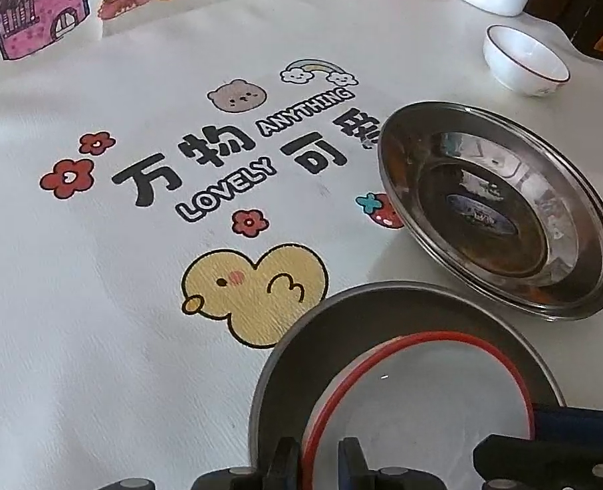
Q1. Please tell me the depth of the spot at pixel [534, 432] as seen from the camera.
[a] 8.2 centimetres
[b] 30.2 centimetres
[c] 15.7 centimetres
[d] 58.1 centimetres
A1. c

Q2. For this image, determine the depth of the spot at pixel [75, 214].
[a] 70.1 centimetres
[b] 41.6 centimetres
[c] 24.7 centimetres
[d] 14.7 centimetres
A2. c

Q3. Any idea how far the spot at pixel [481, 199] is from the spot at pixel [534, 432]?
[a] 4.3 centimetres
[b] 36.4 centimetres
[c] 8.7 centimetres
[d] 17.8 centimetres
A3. d

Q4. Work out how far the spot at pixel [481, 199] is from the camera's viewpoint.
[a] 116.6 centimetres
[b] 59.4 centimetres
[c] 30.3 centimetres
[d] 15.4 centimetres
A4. c

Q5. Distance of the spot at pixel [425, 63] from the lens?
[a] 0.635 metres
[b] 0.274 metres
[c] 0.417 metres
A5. c

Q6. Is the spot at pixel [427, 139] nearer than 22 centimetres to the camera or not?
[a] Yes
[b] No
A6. b

